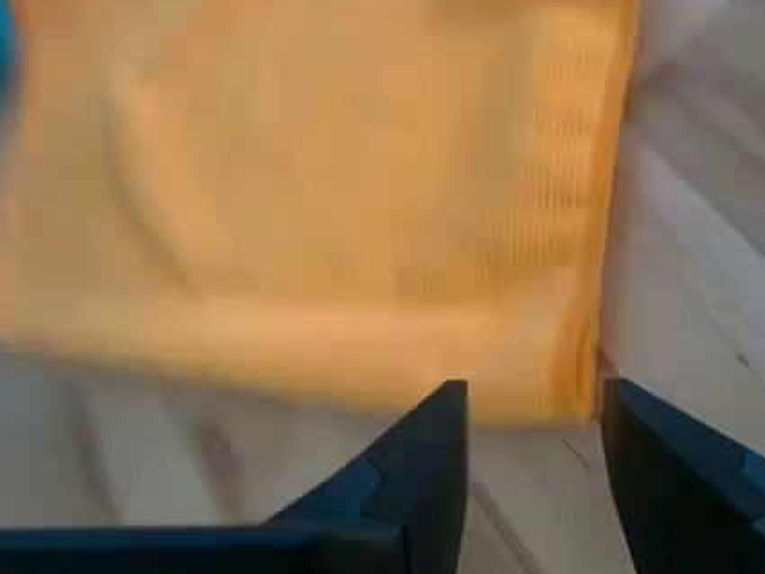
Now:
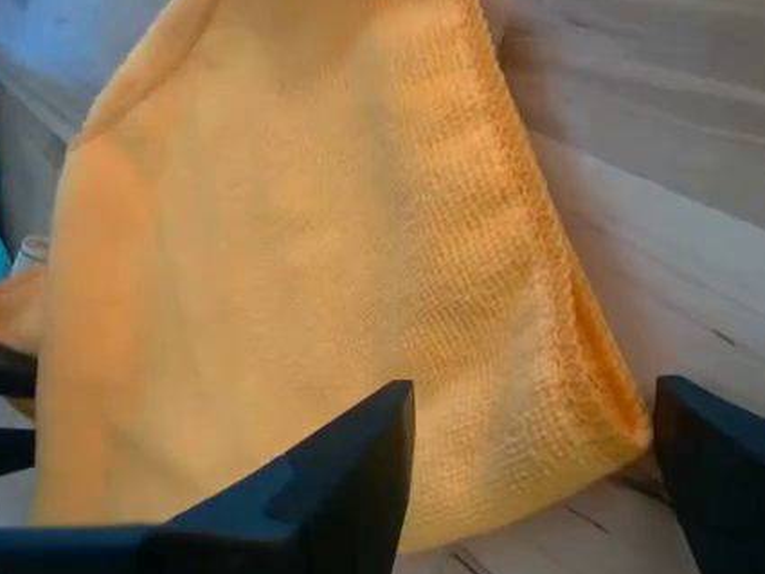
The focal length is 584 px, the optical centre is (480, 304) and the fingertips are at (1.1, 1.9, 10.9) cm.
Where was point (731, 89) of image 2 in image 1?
out of view
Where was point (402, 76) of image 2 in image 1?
[544, 66]
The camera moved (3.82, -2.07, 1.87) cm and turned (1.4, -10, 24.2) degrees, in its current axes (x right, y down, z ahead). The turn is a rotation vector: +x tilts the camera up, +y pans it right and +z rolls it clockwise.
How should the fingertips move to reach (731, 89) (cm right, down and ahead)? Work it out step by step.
In image 1: out of view, so can't triangulate
Estimated depth ≈ 9.9 cm
Right of the camera = (x − centre x) × depth / focal length = (731 − 480) × 9.9 / 584 = 4.3 cm
Down from the camera = (y − centre y) × depth / focal length = (89 − 304) × 9.9 / 584 = -3.6 cm
Offset = (right, down, depth) − fingertips = (4.3, -3.6, 9.9) − (1.1, 1.9, 10.9) = (3.2, -5.5, -1.0) cm
Would closing now pinch that exact spot? no
